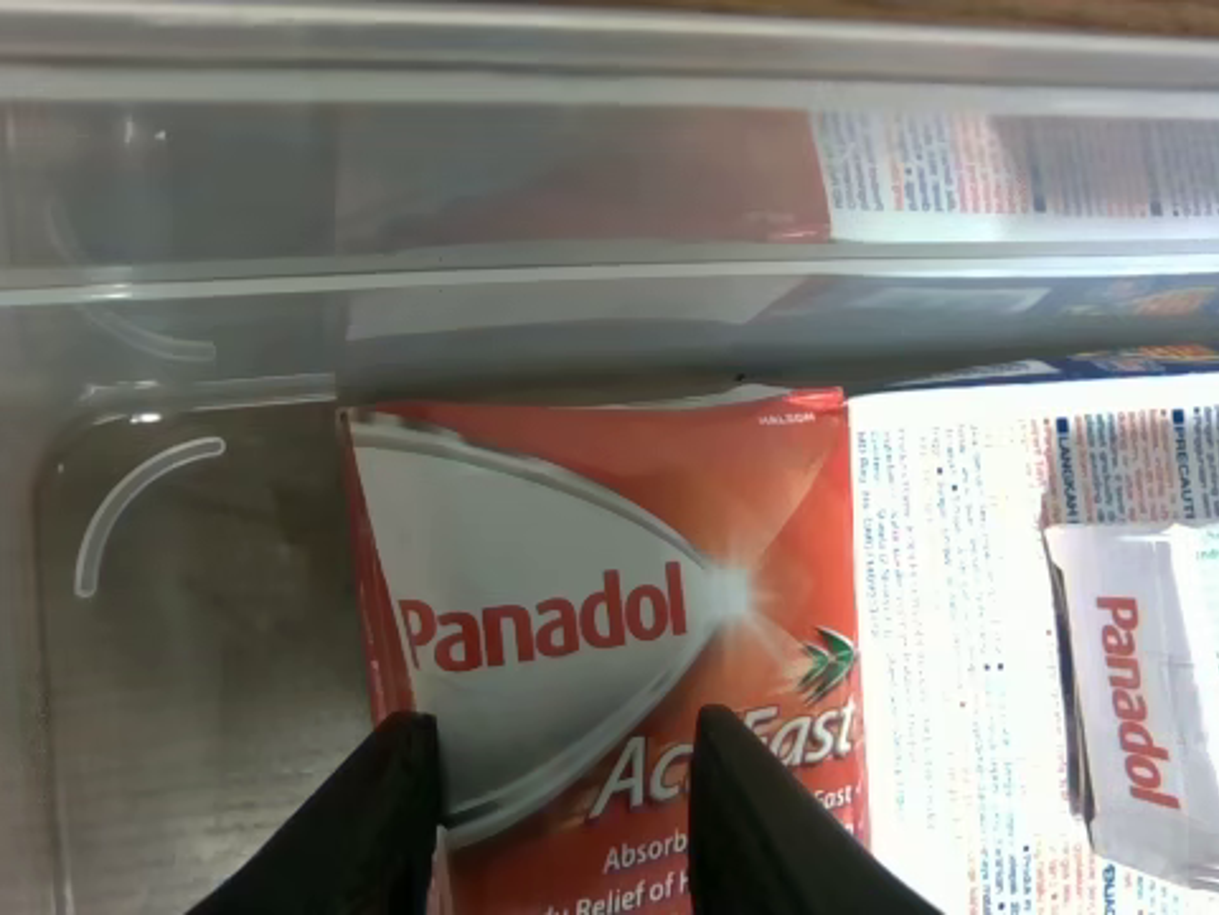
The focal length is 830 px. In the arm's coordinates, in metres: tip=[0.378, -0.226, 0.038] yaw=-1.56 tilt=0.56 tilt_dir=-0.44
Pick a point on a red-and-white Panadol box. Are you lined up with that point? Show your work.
Red-and-white Panadol box: at (608, 550)
Spot straight below the gripper: (535, 751)
Gap right in the image ≈ 0.009 m
Gap up in the image ≈ 0.023 m
Image right, in the arm's axes = (cos(yaw), sin(yaw)) = (cos(-1.56), sin(-1.56)) = (0.011, -1.000)
Image up, in the arm's axes = (-sin(yaw), cos(yaw)) = (1.000, 0.011)
Move = gap right × image right + gap up × image up = 0.009 × (0.011, -1.000) + 0.023 × (1.000, 0.011) = (0.023, -0.009) m
Goal = tip + move = (0.378, -0.226) + (0.023, -0.009) = (0.401, -0.235) m
Length of the move = √(0.023² + (-0.009)²) = 0.025 m
Lined up (within 0.02 m)? 0.025 ≥ 0.02, so no
